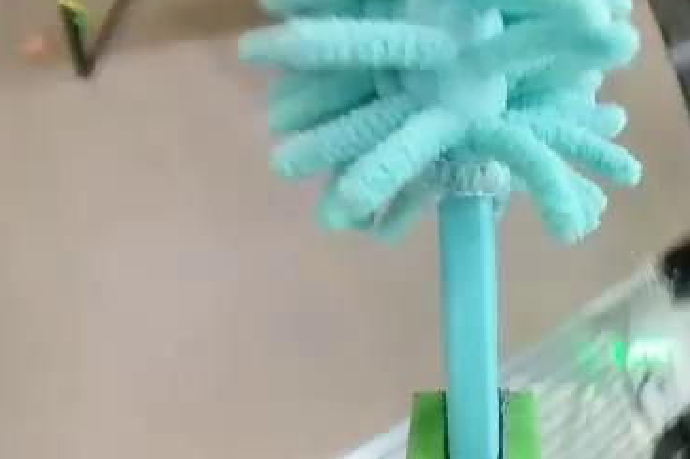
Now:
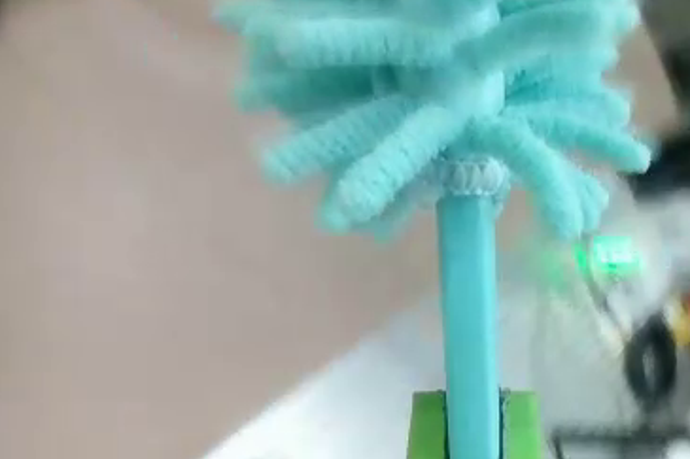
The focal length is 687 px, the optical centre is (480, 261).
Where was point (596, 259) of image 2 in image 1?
[632, 356]
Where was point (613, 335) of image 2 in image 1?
[645, 435]
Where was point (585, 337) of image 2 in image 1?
[615, 432]
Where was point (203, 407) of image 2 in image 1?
[252, 457]
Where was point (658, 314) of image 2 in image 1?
[688, 413]
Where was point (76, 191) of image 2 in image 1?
[154, 242]
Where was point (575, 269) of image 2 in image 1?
[610, 362]
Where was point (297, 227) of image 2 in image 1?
[356, 299]
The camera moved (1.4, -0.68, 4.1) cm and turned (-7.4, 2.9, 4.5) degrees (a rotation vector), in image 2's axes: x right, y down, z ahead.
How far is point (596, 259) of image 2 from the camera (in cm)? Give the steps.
Match in image 1: (632, 356)
Lens distortion: small
Without the rotation = (632, 356) rotated by (7.4, -2.9, -4.5) degrees = (598, 256)
Parallax in y = 256 - 259 = -3 px, too small to triangulate
Depth ~ 115.8 cm
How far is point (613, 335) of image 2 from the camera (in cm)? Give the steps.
Match in image 1: (645, 435)
Lens distortion: too large to triangulate
Depth ~ 120.6 cm
